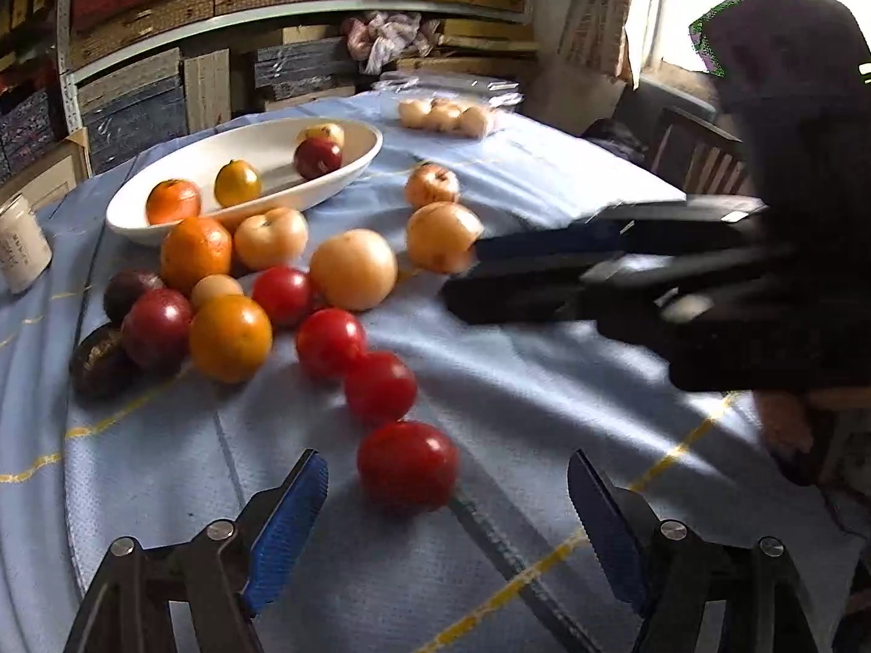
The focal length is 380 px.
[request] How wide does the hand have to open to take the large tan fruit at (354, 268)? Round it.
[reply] Approx. 4 centimetres.
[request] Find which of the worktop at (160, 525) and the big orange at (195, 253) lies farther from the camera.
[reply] The big orange.
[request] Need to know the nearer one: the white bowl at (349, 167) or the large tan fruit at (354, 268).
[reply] The large tan fruit.
